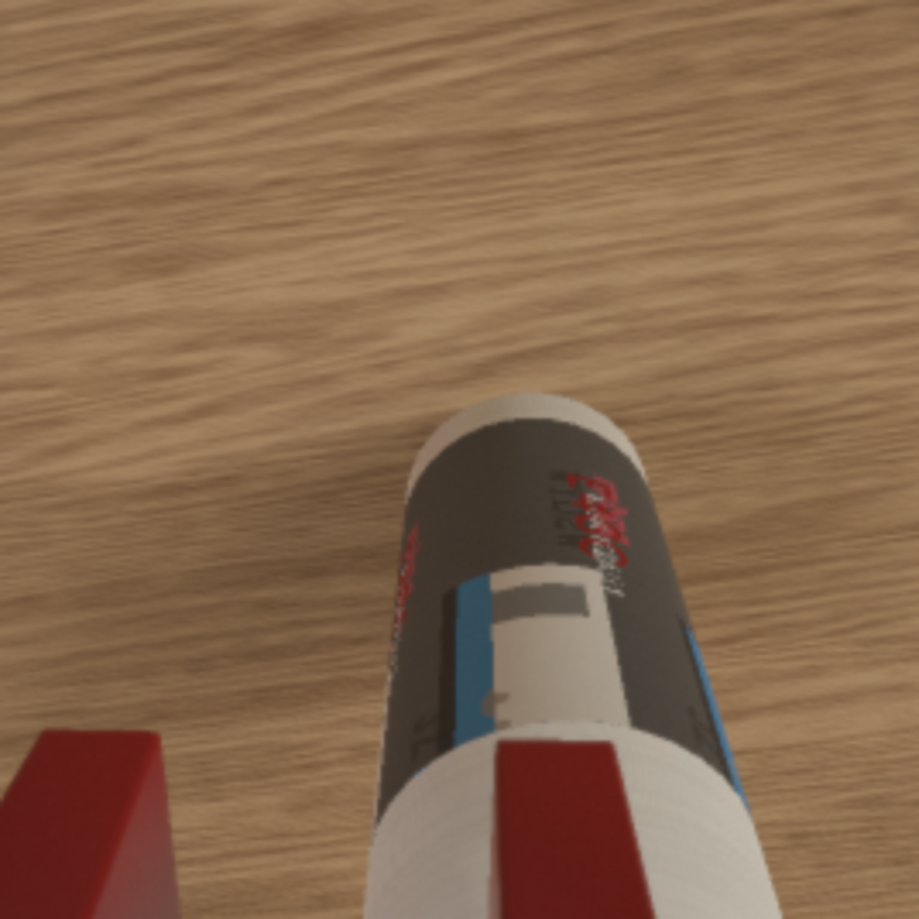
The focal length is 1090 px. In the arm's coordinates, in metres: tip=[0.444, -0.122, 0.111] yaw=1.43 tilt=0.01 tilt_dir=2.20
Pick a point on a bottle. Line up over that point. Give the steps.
Bottle: at (550, 653)
Going straight down, the gripper lands at: (421, 223)
Offset right in the picture ≈ 0.025 m
Offset up in the picture ≈ -0.044 m
Picture right, in the arm's axes = (cos(yaw), sin(yaw)) = (cos(1.43), sin(1.43)) = (0.140, 0.990)
Picture up, in the arm's axes = (-sin(yaw), cos(yaw)) = (-0.990, 0.140)
Move = offset right × picture right + offset up × picture up = 0.025 × (0.140, 0.990) + (-0.044) × (-0.990, 0.140) = (0.047, 0.019) m
New position = tip + move = (0.444, -0.122) + (0.047, 0.019) = (0.491, -0.103) m
Length of the move = √(0.047² + 0.019²) = 0.051 m
Lined up before moving (within 0.02 m)? 0.051 ≥ 0.02, so no
